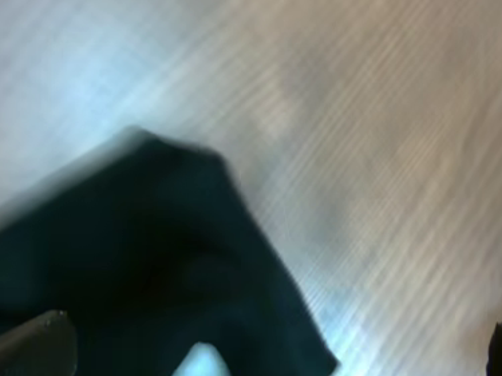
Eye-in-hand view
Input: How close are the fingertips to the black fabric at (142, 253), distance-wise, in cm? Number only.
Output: 16.2
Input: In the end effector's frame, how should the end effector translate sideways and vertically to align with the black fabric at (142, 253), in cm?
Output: left by 7.7, then down by 6.7
